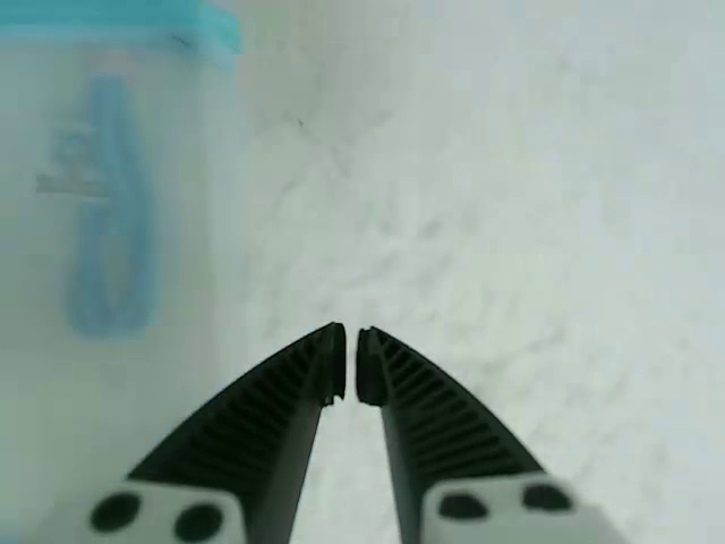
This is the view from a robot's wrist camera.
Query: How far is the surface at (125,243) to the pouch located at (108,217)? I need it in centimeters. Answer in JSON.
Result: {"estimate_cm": 1.2}
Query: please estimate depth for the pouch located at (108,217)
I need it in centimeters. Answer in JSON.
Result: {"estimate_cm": 19.7}
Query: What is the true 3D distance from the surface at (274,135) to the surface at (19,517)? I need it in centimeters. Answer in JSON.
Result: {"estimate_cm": 18.5}
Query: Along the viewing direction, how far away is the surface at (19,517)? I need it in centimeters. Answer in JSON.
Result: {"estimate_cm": 20.4}
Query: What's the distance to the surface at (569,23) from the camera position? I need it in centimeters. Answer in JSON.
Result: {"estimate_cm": 20.3}
